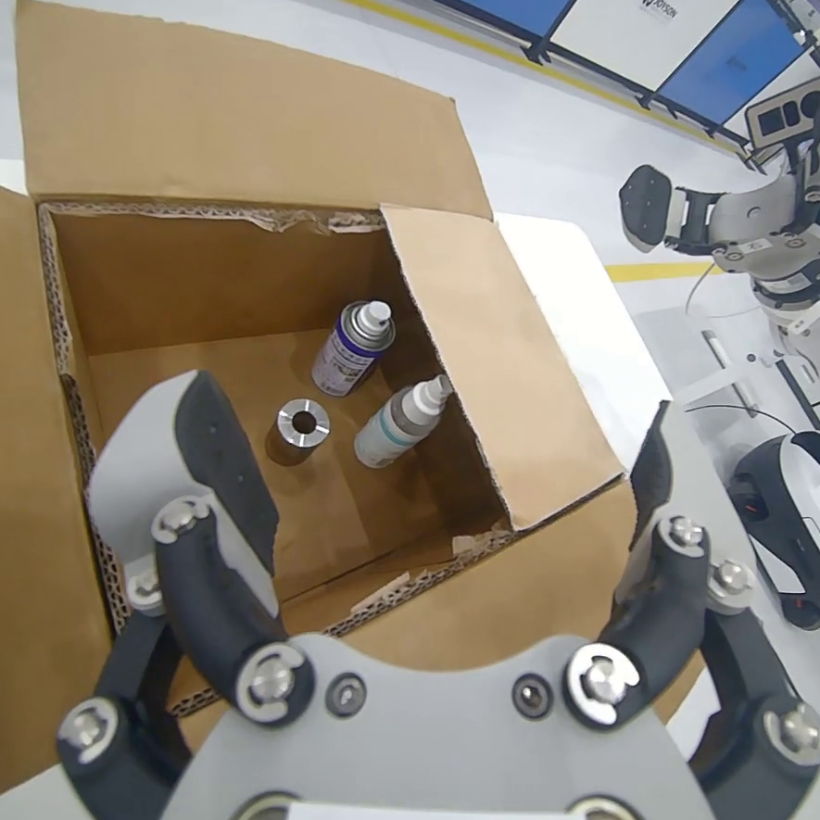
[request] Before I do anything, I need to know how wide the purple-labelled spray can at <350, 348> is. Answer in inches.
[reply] 1.6in
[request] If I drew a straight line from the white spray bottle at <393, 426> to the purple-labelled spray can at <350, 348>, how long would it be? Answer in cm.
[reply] 6.8cm
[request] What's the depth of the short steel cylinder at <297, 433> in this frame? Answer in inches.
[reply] 12.7in
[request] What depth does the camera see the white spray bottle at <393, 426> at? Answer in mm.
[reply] 329mm
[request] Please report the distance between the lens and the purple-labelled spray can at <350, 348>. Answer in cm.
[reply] 33.6cm
